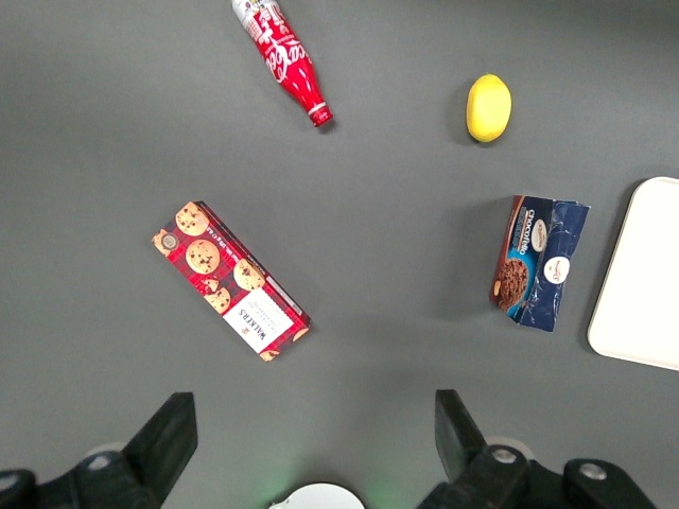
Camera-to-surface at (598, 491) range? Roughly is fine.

The camera is 9cm from the surface at (598, 491).

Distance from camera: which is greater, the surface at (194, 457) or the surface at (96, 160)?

That's the surface at (194, 457).

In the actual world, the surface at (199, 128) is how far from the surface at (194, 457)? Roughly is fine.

They're about 52cm apart.

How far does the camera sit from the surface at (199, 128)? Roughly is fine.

The surface at (199, 128) sits about 56cm away.

